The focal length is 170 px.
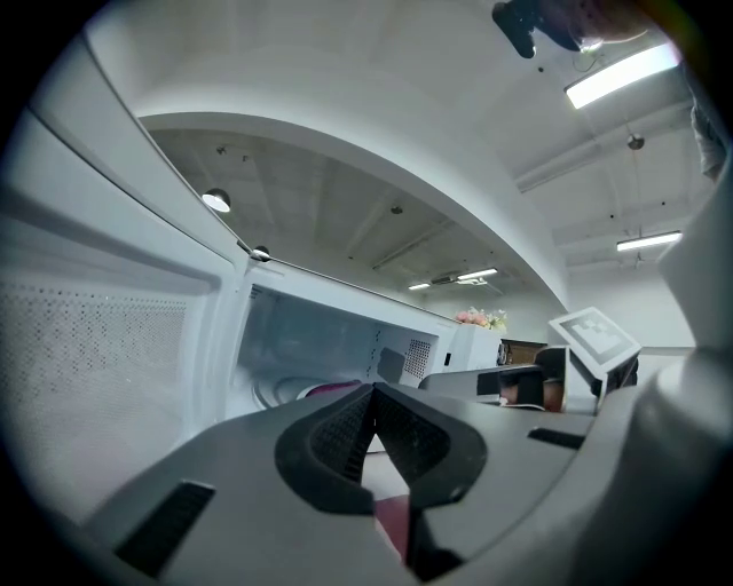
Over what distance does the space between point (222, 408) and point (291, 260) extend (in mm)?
5613

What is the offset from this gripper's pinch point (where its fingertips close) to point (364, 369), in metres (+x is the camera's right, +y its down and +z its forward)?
(-0.018, 0.162, 0.368)

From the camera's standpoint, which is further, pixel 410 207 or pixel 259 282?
pixel 410 207

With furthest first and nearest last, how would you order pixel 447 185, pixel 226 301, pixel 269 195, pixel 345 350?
pixel 269 195, pixel 447 185, pixel 345 350, pixel 226 301

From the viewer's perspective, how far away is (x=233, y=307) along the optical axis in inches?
5.96

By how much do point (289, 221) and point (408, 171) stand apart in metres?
4.31

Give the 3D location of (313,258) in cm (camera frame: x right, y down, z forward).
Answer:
(-177.9, -119.9, 538.8)

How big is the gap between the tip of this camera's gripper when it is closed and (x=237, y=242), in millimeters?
158

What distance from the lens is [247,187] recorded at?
3149 mm

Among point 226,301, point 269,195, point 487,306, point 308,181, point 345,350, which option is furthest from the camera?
point 487,306

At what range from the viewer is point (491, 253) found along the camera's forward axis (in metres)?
3.46

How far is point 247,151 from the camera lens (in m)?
2.22

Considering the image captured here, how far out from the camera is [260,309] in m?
0.34

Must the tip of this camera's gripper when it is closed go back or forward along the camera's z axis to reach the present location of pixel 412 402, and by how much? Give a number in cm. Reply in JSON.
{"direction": "back", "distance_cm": 3.4}

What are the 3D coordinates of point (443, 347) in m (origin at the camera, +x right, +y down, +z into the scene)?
(0.127, 0.088, 0.271)

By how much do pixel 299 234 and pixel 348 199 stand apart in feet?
8.11

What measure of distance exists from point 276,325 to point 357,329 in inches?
8.61

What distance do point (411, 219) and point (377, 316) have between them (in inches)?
140.67

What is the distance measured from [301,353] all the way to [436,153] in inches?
76.04

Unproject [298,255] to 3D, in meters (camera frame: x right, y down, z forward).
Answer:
(-2.220, -1.250, 5.205)

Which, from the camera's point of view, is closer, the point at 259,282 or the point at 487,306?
the point at 259,282

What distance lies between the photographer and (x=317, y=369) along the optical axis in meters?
0.44

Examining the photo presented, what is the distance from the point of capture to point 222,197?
6.935 ft

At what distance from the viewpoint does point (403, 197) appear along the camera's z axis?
9.192 feet

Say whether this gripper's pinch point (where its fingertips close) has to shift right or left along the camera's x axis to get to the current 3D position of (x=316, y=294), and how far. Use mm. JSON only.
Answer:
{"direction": "left", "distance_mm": 69}

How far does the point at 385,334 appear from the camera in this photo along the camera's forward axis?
1.449ft

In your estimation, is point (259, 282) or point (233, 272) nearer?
point (233, 272)
